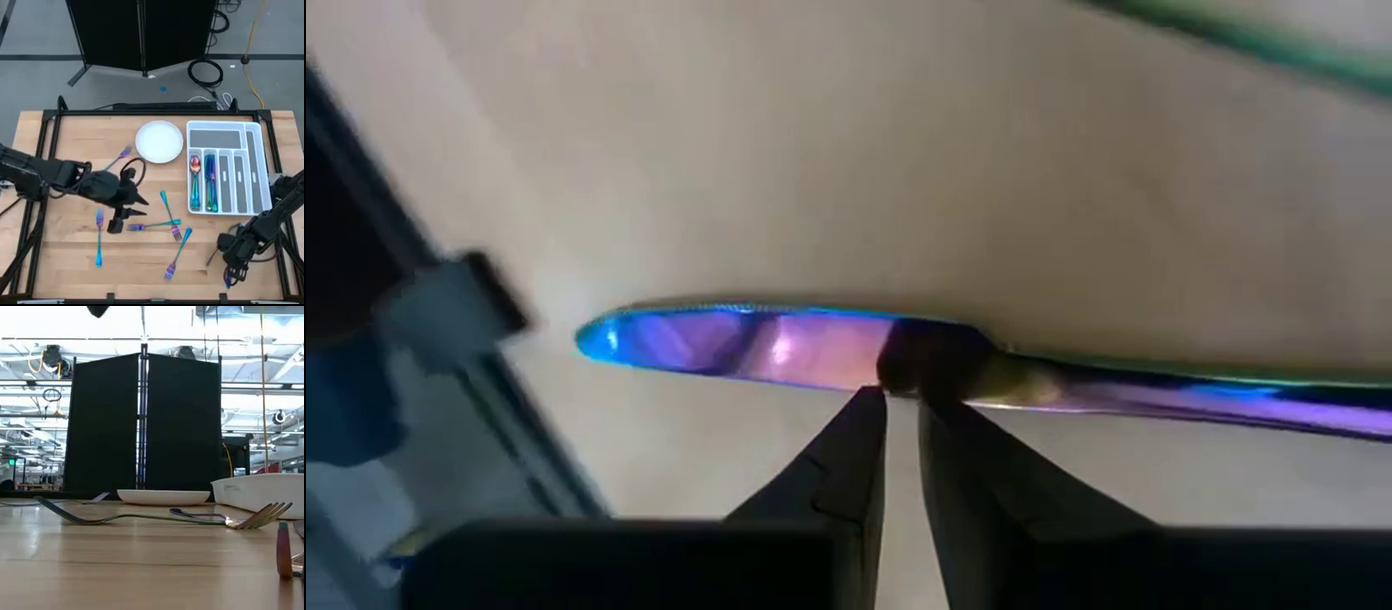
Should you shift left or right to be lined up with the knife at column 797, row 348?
Left
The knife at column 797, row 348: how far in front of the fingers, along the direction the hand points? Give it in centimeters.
1.1 cm
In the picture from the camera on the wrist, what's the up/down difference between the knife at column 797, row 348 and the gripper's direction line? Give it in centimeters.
Up 0.7 cm
